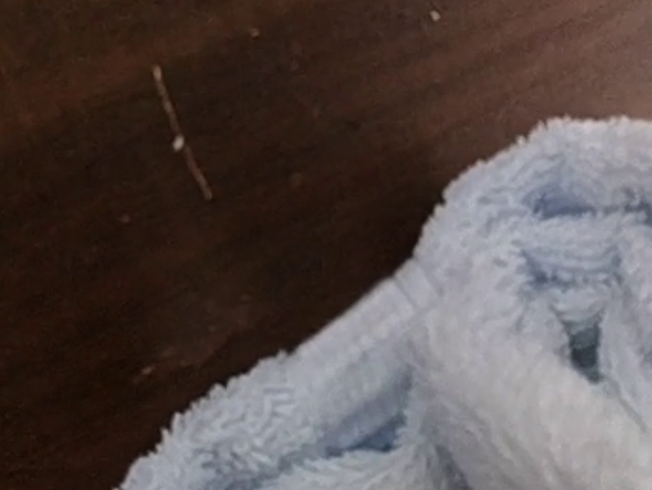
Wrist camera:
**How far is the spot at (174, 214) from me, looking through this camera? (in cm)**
7.9 cm

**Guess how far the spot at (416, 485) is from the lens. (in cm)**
8.1 cm

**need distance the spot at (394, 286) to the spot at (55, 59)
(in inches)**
2.2 in

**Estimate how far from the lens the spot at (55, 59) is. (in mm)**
69 mm

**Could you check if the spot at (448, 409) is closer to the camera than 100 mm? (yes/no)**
yes

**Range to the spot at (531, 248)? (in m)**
0.089 m

